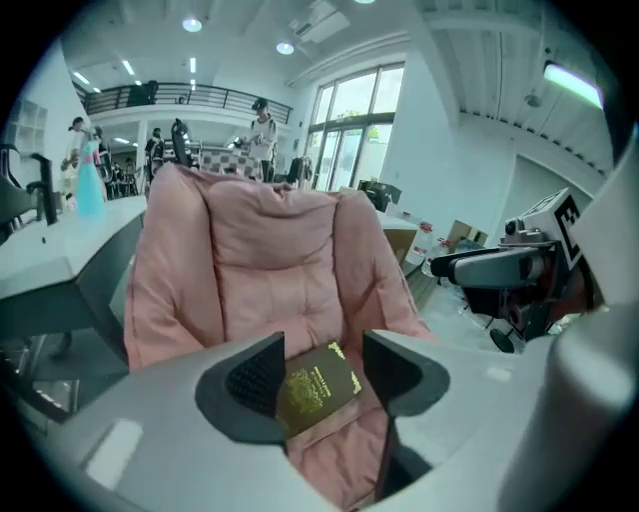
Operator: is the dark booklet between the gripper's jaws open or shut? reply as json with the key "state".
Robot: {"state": "shut"}
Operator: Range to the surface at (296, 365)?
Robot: 33.6 cm
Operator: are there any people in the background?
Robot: yes, a few
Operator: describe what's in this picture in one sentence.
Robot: a wide-angle view from a gripper shows a dark booklet with gold markings lying on a pink padded chair, in a bright, high-ceilinged room with desks, equipment and people in the background.
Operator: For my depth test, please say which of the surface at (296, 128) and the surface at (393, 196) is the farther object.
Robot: The surface at (296, 128)
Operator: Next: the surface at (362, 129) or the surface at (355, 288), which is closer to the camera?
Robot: The surface at (355, 288)
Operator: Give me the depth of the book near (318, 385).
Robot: 30.1 cm
